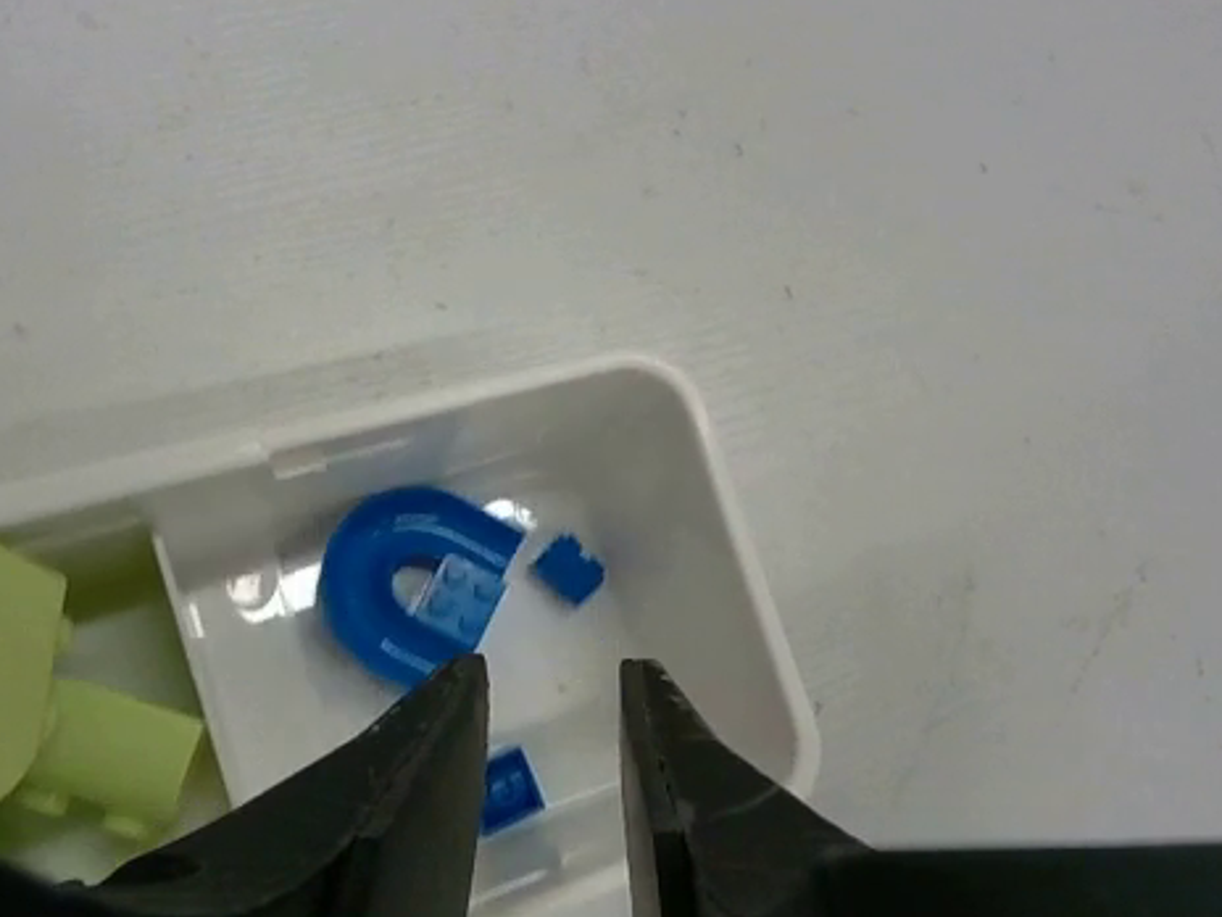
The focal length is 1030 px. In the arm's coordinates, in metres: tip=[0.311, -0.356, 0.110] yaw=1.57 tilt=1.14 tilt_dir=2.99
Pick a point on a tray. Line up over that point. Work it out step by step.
Tray: pixel (754, 612)
Going straight down, the gripper lands at: (456, 728)
Error right in the picture ≈ 0.050 m
Error up in the picture ≈ 0.019 m
Picture right, in the arm's axes = (cos(yaw), sin(yaw)) = (cos(1.57), sin(1.57)) = (0.001, 1.000)
Picture up, in the arm's axes = (-sin(yaw), cos(yaw)) = (-1.000, 0.001)
Move = error right · picture right + error up · picture up = 0.050 · (0.001, 1.000) + 0.019 · (-1.000, 0.001) = (-0.019, 0.050) m
Goal = tip + move = (0.311, -0.356) + (-0.019, 0.050) = (0.292, -0.306) m
Length of the move = √((-0.019)² + 0.050²) = 0.053 m
Lined up before the move (within 0.02 m)? 0.053 ≥ 0.02, so no
